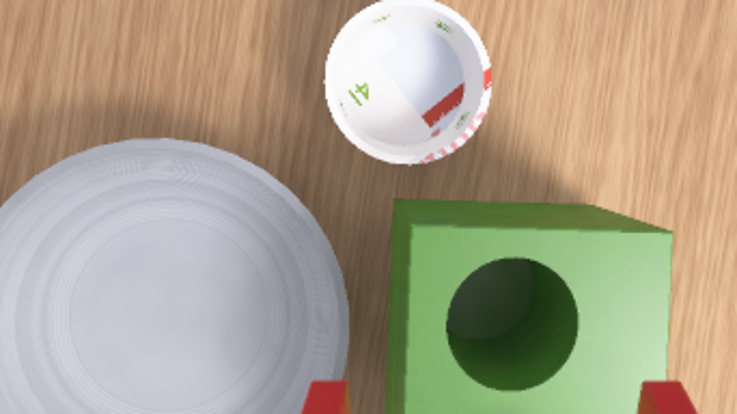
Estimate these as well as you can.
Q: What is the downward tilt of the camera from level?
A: 83 degrees
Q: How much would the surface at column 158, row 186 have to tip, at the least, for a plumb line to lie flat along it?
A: 52 degrees
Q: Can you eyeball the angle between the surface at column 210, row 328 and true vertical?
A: 90 degrees
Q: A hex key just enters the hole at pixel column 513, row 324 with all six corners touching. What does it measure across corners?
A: 3cm
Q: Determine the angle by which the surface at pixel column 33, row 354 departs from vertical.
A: 54 degrees
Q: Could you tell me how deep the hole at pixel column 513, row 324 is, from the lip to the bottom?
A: 5cm
